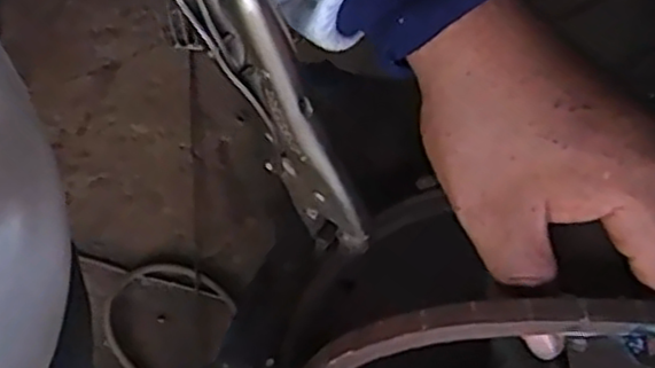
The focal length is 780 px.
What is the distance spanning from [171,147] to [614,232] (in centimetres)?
124.0

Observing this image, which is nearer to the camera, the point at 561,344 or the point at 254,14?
the point at 254,14

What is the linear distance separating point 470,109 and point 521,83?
0.019 m

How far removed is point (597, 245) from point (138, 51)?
1410 millimetres

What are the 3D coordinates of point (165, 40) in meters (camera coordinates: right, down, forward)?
(-0.334, -0.296, 1.573)

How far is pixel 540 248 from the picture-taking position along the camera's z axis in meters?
0.279

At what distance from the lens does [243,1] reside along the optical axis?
258mm

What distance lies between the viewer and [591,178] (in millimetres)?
261

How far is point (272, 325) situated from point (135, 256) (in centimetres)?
97.6

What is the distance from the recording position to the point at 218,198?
1.402 m

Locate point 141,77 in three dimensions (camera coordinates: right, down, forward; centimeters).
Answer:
(-37.4, -21.5, 153.7)

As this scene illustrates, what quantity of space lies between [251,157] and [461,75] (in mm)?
1201

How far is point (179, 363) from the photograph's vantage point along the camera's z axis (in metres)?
1.201

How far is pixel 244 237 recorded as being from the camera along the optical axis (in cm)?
136.6

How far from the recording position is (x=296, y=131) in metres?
0.299

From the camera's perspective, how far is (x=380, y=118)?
434 mm

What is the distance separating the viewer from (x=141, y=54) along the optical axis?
5.142ft

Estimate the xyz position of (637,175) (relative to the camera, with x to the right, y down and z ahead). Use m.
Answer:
(0.101, -0.003, 0.260)

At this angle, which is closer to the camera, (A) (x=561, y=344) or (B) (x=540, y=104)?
(B) (x=540, y=104)

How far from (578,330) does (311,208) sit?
0.421ft
